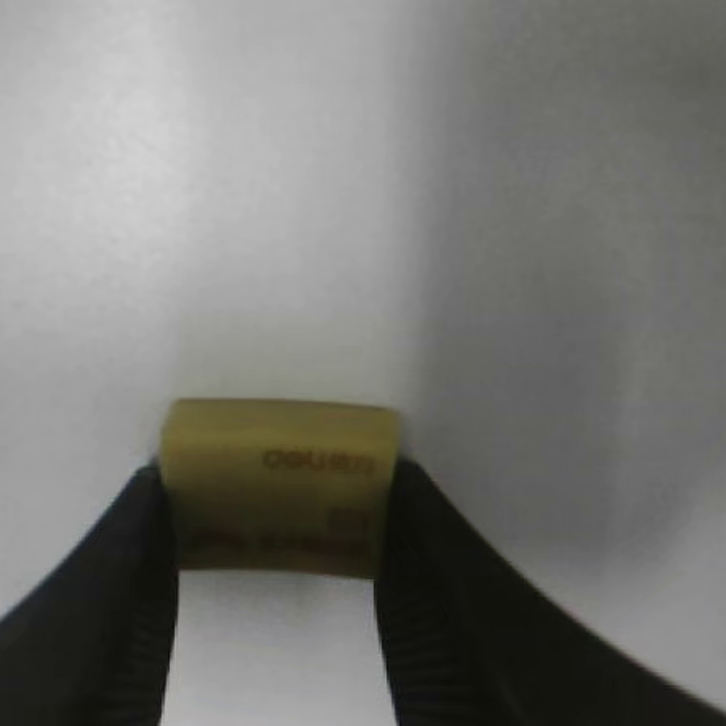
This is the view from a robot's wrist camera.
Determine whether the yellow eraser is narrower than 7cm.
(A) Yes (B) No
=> (A) Yes
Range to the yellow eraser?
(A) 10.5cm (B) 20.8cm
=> (A) 10.5cm
